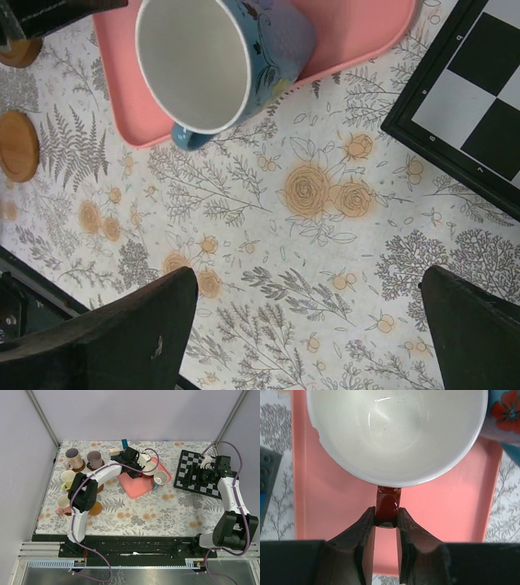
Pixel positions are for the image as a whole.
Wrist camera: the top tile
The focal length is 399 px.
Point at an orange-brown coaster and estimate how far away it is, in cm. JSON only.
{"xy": [17, 146], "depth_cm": 50.3}
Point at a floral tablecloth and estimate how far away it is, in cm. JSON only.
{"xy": [323, 231], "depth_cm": 31.8}
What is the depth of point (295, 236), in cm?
33.1
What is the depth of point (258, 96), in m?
0.231
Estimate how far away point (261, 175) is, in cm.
33.9
